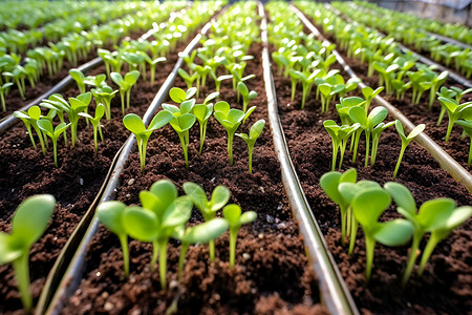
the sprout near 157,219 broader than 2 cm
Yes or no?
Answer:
Yes
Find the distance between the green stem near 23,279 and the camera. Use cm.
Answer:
Approximately 21.8 cm.
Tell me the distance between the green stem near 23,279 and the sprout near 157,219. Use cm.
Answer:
It comes to 7.6 cm.
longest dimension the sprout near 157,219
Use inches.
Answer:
Best guess, 2.3 in.
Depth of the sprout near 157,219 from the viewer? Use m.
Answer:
I'd estimate 0.227 m.
